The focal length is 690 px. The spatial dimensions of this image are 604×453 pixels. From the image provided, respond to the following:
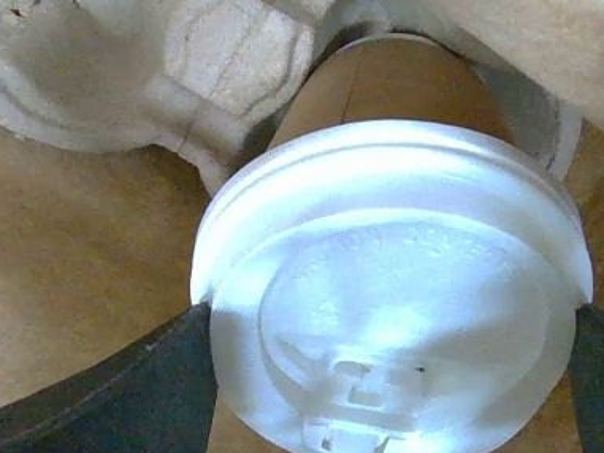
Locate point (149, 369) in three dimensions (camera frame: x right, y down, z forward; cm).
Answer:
(-2.3, 2.3, 11.1)

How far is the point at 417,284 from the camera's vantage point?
13.2 cm

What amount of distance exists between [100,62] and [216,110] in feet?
0.13

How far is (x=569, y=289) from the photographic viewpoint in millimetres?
127

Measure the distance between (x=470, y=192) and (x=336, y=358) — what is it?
0.152 ft

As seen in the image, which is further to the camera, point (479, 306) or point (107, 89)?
point (107, 89)

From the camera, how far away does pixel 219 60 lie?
0.24 metres

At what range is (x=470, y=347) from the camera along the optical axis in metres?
0.14

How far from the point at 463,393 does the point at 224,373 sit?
51 mm

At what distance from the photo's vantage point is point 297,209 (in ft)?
0.42

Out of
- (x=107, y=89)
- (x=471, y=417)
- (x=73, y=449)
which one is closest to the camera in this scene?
(x=73, y=449)

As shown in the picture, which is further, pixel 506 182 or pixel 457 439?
pixel 457 439

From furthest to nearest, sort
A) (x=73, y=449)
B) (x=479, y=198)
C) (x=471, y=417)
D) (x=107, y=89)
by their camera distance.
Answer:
1. (x=107, y=89)
2. (x=471, y=417)
3. (x=479, y=198)
4. (x=73, y=449)

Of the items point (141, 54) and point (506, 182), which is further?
point (141, 54)

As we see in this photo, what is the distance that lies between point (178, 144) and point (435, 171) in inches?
5.39

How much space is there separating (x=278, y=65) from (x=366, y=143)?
12.6 centimetres

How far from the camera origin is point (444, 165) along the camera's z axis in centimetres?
12.2

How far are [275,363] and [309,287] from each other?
0.02m

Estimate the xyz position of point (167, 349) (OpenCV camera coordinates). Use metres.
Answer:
(-0.022, 0.021, 0.120)

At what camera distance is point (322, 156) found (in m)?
0.13

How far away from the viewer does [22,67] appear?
0.715 feet

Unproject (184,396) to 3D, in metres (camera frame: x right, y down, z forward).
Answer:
(-0.020, 0.031, 0.126)

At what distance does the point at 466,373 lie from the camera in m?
0.14
